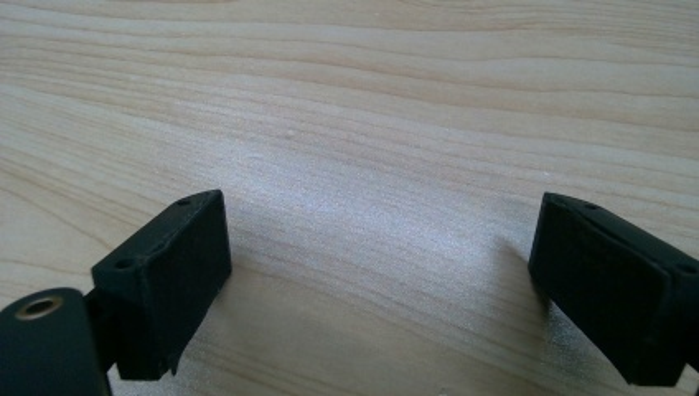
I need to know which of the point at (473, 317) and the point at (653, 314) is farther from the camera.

The point at (473, 317).

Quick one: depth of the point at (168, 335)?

0.064 metres.

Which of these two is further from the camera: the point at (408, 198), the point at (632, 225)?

The point at (408, 198).

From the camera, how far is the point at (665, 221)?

0.108 metres.

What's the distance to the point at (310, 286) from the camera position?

0.098 metres.

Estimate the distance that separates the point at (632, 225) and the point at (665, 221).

0.055 metres.

